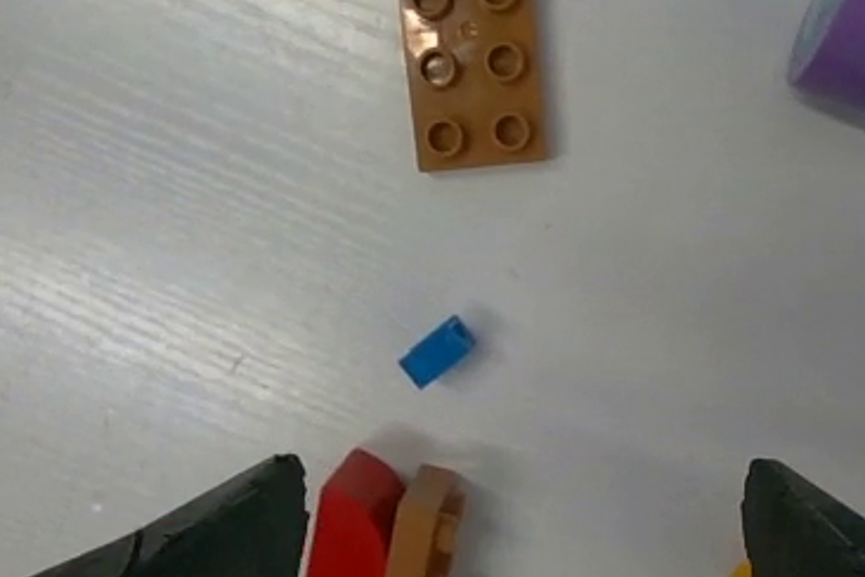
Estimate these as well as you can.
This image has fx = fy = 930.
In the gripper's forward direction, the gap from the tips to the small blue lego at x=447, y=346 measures 2.8 in.
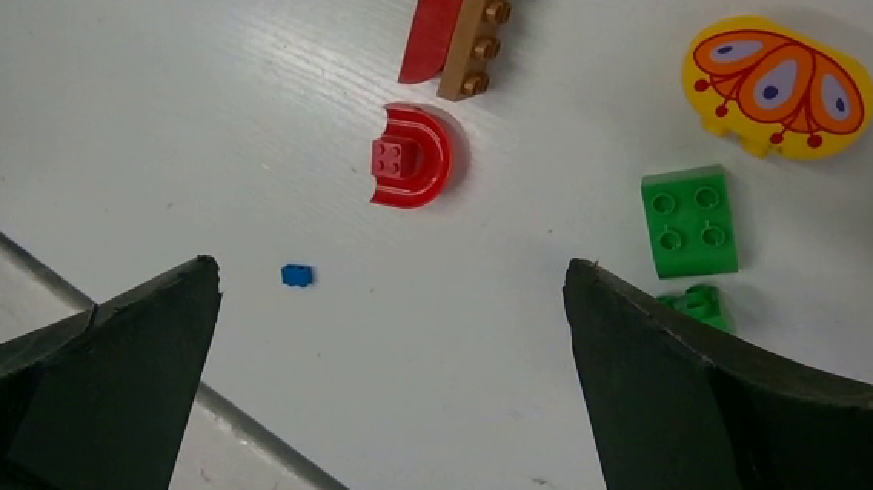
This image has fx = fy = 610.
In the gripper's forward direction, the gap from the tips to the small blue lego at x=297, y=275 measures 4.2 in.
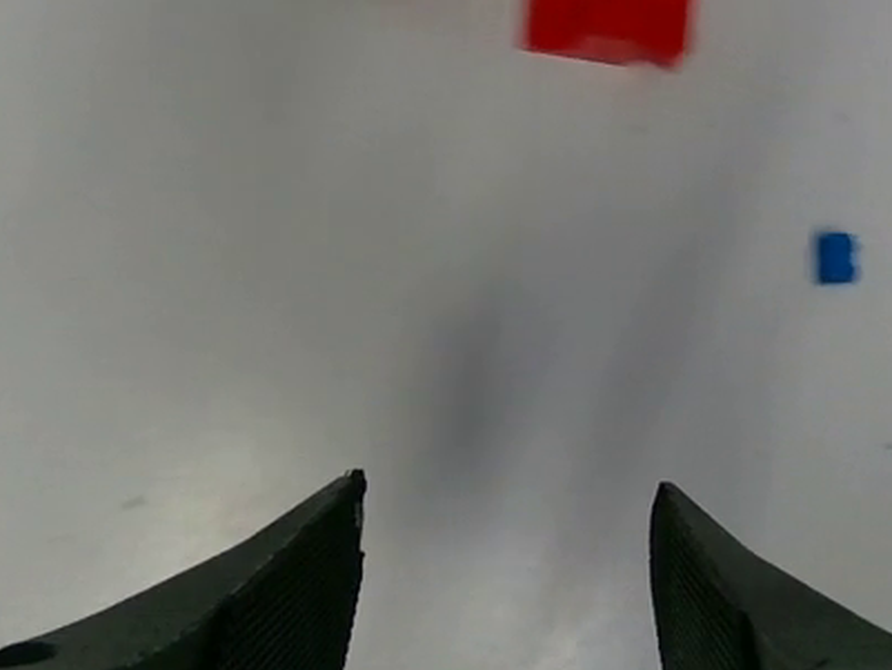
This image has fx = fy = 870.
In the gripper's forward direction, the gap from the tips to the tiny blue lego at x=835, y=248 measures 5.1 in.
